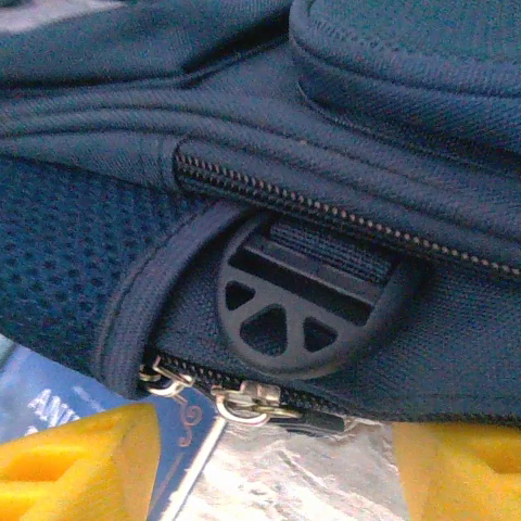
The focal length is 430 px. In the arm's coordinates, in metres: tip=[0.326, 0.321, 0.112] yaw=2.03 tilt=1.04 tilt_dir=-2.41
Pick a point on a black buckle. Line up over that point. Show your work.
Black buckle: at (297, 317)
Spot straight below the gripper: (276, 421)
Error right in the picture: about 0.018 m
Error up in the picture: about 0.010 m
Picture right, in the arm's axes = (cos(yaw), sin(yaw)) = (cos(2.03), sin(2.03)) = (-0.443, 0.896)
Picture up, in the arm's axes = (-sin(yaw), cos(yaw)) = (-0.896, -0.443)
Move = error right * picture right + error up * picture up = 0.018 * (-0.443, 0.896) + 0.010 * (-0.896, -0.443) = (-0.017, 0.012) m
Target = tip + move = (0.326, 0.321) + (-0.017, 0.012) = (0.309, 0.333) m
Distance to move = sqrt((-0.017)^2 + 0.012^2) = 0.021 m
Lined up before the move (within 0.02 m)? 0.021 >= 0.02, so no
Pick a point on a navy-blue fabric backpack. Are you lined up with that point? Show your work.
Navy-blue fabric backpack: at (317, 212)
Spot straight below the gripper: (276, 421)
Error right in the picture: about 0.024 m
Error up in the picture: about 0.026 m
Picture right, in the arm's axes = (cos(yaw), sin(yaw)) = (cos(2.03), sin(2.03)) = (-0.443, 0.896)
Picture up, in the arm's axes = (-sin(yaw), cos(yaw)) = (-0.896, -0.443)
Move = error right * picture right + error up * picture up = 0.024 * (-0.443, 0.896) + 0.026 * (-0.896, -0.443) = (-0.034, 0.010) m
Target = tip + move = (0.326, 0.321) + (-0.034, 0.010) = (0.292, 0.331) m
Distance to move = sqrt((-0.034)^2 + 0.010^2) = 0.035 m
Lined up (within 0.02 m)? 0.035 >= 0.02, so no
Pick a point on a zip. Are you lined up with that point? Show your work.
Zip: at (201, 176)
Spot straight below the gripper: (276, 421)
Error right in the picture: about 0.005 m, after correcting for the viewing angle (in raw pixels, the point is left of the landing spot)
Error up in the picture: about 0.035 m
Picture right, in the arm's axes = (cos(yaw), sin(yaw)) = (cos(2.03), sin(2.03)) = (-0.443, 0.896)
Picture up, in the arm's axes = (-sin(yaw), cos(yaw)) = (-0.896, -0.443)
Move = error right * picture right + error up * picture up = 0.005 * (-0.443, 0.896) + 0.035 * (-0.896, -0.443) = (-0.034, -0.011) m
Target = tip + move = (0.326, 0.321) + (-0.034, -0.011) = (0.292, 0.310) m
Distance to move = sqrt((-0.034)^2 + (-0.011)^2) = 0.036 m
Lined up (within 0.02 m)? 0.036 >= 0.02, so no
